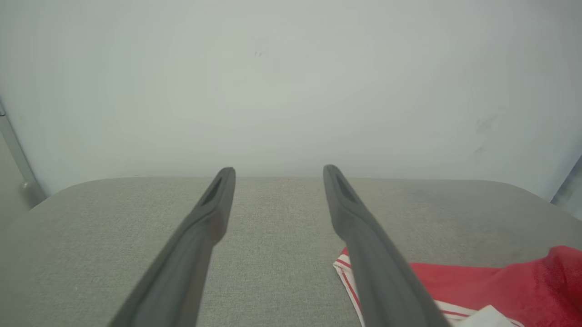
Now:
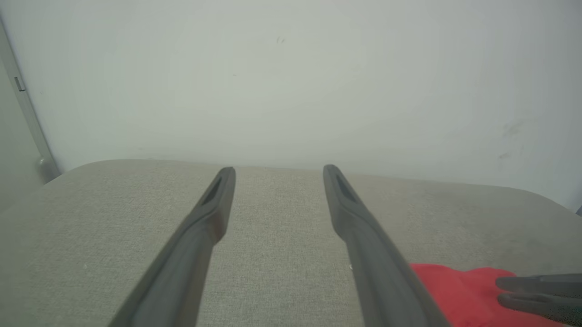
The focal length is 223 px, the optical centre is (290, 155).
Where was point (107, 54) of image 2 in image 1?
[87, 75]
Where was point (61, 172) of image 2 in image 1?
[46, 196]
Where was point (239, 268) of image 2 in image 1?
[226, 278]
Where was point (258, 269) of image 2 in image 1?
[244, 277]
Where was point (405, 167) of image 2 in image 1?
[387, 167]
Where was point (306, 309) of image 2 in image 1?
[290, 312]
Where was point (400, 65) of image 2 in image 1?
[374, 71]
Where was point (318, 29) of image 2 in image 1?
[293, 42]
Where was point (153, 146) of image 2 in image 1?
[138, 163]
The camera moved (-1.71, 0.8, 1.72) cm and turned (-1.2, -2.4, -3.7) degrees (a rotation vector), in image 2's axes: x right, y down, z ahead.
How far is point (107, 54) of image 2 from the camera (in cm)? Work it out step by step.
In image 1: (87, 75)
Lens distortion: too large to triangulate
Depth by eye ≈ 52.7 cm
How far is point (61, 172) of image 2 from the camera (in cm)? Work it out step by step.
In image 1: (46, 196)
Lens distortion: too large to triangulate
Depth by eye ≈ 66.6 cm
